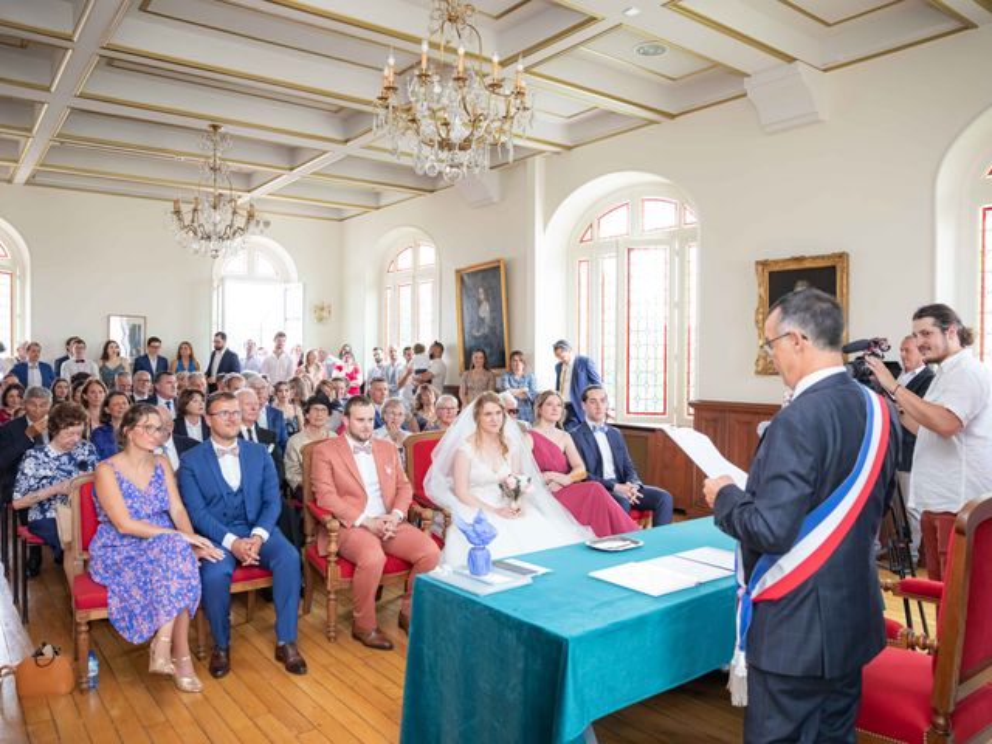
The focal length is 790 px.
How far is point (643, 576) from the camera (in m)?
2.812
